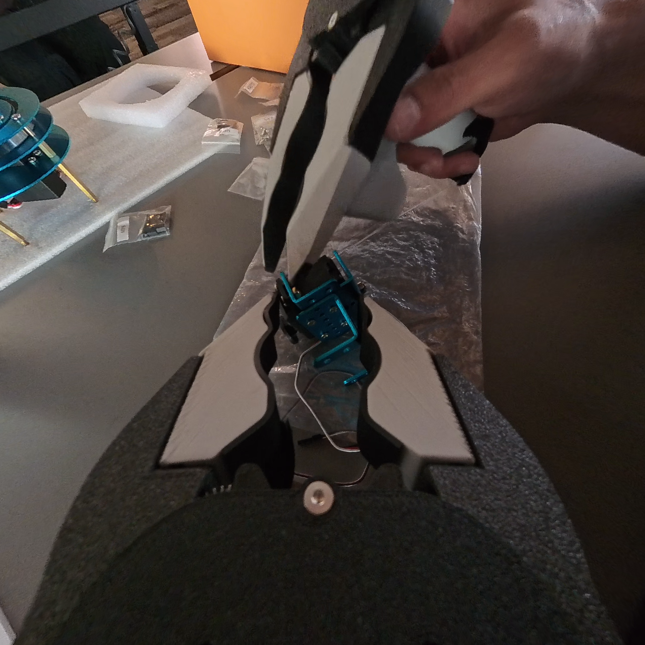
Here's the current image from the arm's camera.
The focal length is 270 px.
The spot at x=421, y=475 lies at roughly 64 mm from the camera.
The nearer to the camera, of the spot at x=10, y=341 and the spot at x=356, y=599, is the spot at x=356, y=599.
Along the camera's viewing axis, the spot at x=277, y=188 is 146 mm out.
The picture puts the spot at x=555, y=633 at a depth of 38 mm.
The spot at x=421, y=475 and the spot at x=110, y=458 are 72 mm apart.
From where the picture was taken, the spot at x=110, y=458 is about 62 mm away.
